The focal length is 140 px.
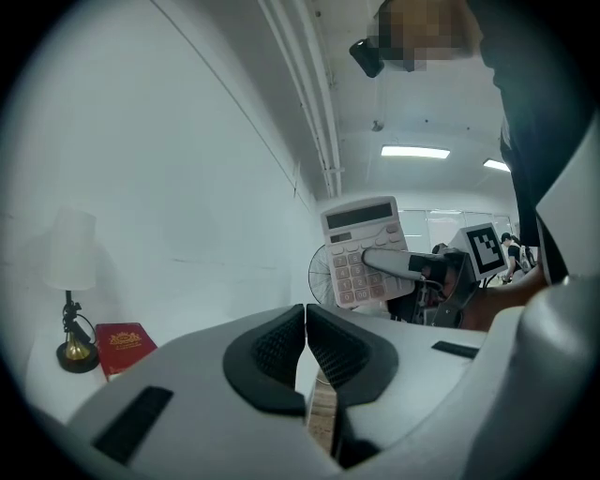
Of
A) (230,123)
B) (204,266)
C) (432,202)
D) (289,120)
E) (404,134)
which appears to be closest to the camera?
(204,266)

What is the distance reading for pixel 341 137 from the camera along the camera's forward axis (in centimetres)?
223.9

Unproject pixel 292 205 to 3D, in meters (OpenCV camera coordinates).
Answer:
(-0.114, -0.384, 1.709)

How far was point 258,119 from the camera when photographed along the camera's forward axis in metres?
1.00

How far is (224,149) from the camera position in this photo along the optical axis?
0.71 m

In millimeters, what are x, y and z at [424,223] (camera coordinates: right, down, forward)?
(2646, -291, 2500)

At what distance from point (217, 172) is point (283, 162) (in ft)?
3.19

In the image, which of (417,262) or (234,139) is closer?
(417,262)

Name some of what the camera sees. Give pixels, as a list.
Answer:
- marker cube (480, 247)

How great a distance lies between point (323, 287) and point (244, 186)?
118.1 cm

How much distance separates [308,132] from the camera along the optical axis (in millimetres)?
1979

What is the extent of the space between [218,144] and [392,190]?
315.2 centimetres

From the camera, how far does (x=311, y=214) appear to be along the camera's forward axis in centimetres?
256.8

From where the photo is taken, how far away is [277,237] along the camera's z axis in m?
1.35

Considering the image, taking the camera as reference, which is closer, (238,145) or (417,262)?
(417,262)

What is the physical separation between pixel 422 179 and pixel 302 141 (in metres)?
2.71

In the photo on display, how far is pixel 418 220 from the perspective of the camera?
253.3 cm

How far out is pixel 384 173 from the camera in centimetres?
267.3
